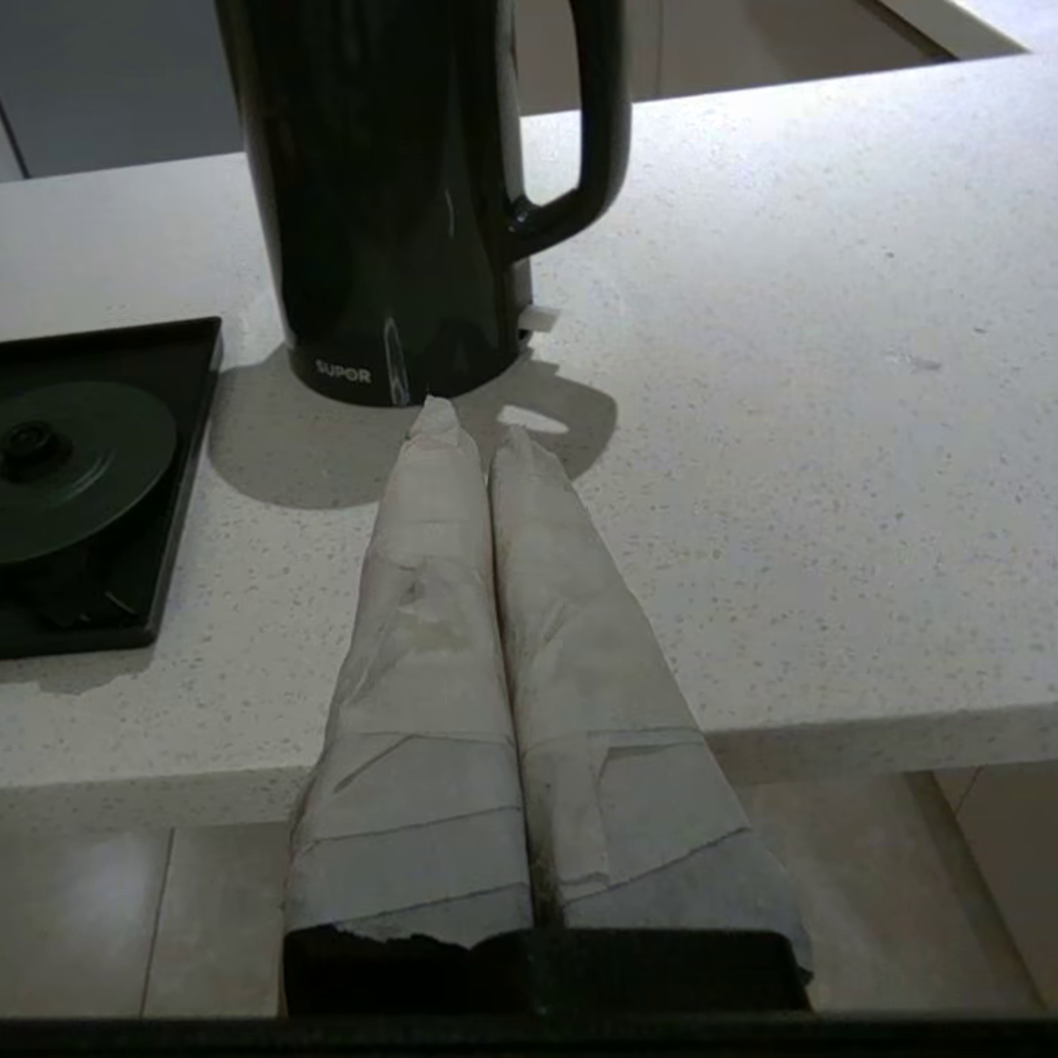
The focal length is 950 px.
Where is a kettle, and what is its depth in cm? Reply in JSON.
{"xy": [413, 190], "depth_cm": 42.1}
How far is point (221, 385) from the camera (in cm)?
52.7
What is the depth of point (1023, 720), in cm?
33.5
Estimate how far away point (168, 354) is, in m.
0.55
